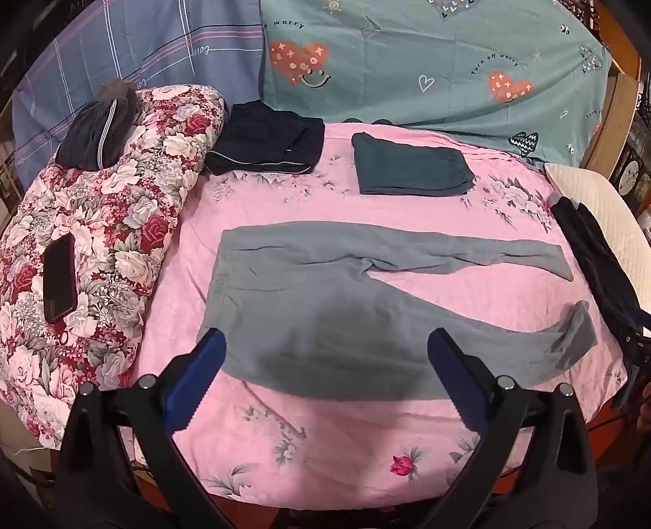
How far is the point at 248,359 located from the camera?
28.1 centimetres

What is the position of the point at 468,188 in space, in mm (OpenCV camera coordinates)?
(313, -157, 473)

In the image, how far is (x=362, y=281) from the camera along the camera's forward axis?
1.147 ft

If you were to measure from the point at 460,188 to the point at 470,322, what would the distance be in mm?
299

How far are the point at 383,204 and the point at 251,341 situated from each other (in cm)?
33.3

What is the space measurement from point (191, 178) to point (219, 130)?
0.557 ft

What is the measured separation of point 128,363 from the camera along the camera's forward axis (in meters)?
0.247

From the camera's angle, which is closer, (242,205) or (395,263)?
(395,263)

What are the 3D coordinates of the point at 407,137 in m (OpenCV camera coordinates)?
(0.211, -0.314, 0.568)

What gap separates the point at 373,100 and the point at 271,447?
29.26 inches

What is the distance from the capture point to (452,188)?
466 millimetres

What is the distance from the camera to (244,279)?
0.342m

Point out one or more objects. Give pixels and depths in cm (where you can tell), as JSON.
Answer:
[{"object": "teal cover", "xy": [427, 61], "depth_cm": 44.7}, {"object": "grey pants", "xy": [309, 309], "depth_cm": 32.5}, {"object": "pink sheet", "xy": [366, 448], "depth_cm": 21.7}, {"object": "phone", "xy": [59, 279]}, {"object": "floral quilt", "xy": [102, 228]}, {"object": "blue plaid cover", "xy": [122, 53]}]

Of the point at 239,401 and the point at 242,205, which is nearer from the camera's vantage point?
the point at 239,401

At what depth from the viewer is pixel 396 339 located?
0.990 ft

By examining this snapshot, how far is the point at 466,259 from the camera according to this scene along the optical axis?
381 millimetres

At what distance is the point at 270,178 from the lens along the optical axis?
0.494 metres
